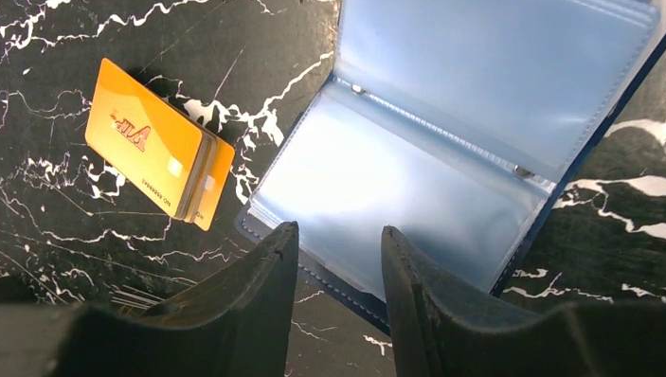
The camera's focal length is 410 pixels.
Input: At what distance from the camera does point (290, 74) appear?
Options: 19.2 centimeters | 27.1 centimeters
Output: 19.2 centimeters
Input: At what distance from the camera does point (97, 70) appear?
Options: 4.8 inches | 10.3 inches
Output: 10.3 inches
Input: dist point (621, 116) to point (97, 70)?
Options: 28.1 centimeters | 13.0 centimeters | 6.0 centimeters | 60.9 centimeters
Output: 28.1 centimeters
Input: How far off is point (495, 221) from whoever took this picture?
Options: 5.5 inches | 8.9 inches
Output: 5.5 inches
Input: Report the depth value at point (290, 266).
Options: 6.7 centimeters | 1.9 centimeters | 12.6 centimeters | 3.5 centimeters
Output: 12.6 centimeters
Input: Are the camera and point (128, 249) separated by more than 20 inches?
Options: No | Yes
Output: No
